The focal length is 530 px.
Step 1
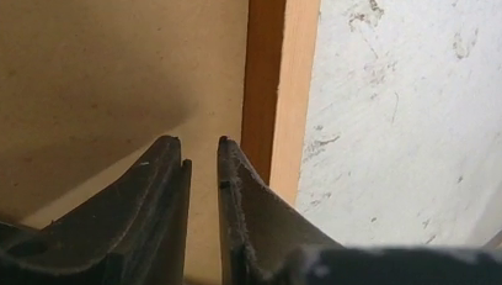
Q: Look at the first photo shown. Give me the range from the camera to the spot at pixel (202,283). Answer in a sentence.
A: Along the camera's viewing axis, the spot at pixel (202,283) is 8.2 inches out.
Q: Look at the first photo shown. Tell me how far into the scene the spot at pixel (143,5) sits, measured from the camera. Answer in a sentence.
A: Measured from the camera, the spot at pixel (143,5) is 5.3 inches away.
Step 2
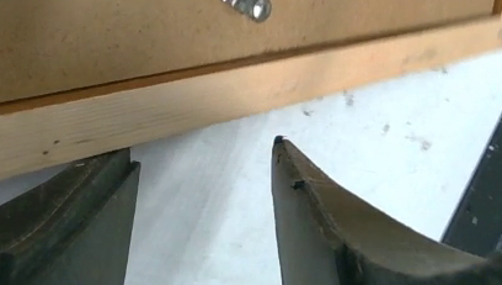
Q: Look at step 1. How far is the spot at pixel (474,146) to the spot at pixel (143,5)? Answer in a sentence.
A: The distance of the spot at pixel (474,146) from the spot at pixel (143,5) is about 10.8 inches.
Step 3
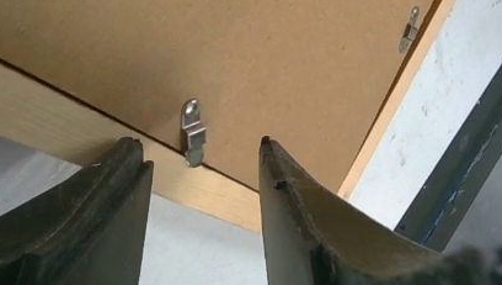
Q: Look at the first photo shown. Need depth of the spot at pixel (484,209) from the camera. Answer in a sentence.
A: The spot at pixel (484,209) appears at a camera distance of 16.4 inches.
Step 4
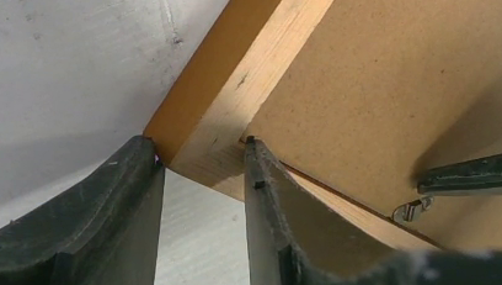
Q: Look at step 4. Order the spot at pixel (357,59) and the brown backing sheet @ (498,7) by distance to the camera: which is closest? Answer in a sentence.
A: Of the spot at pixel (357,59) and the brown backing sheet @ (498,7), the one in front from the camera's view is the spot at pixel (357,59).
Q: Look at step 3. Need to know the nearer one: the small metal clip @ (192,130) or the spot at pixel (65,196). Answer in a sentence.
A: Of the small metal clip @ (192,130) and the spot at pixel (65,196), nearest the camera position is the spot at pixel (65,196).
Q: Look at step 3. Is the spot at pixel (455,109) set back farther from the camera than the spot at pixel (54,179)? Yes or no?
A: Yes.
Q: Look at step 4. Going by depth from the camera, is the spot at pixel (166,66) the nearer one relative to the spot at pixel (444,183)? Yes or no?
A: Yes.
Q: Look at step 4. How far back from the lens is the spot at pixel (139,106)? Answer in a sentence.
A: The camera sees the spot at pixel (139,106) at a depth of 5.9 inches.
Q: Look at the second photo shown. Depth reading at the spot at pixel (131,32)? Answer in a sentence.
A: Looking through the camera, the spot at pixel (131,32) is about 5.2 inches away.
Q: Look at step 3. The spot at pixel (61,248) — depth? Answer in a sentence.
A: By my estimate, the spot at pixel (61,248) is 3.0 inches from the camera.
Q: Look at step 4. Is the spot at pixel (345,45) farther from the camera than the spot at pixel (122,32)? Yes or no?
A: Yes.
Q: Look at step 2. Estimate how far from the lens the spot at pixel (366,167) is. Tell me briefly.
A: The spot at pixel (366,167) sits 9.2 inches from the camera.
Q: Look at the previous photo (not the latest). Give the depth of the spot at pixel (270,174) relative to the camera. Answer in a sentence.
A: By my estimate, the spot at pixel (270,174) is 4.7 inches from the camera.
